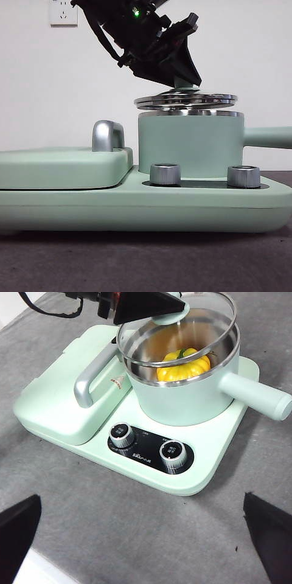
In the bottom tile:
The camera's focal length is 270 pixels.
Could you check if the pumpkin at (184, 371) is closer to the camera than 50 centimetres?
yes
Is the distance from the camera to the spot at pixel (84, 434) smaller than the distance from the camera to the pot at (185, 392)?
no
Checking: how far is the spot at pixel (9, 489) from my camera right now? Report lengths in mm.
473
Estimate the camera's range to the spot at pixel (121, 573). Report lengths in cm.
34.6
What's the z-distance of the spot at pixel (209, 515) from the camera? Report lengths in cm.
36.2
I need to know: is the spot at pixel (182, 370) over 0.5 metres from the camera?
no
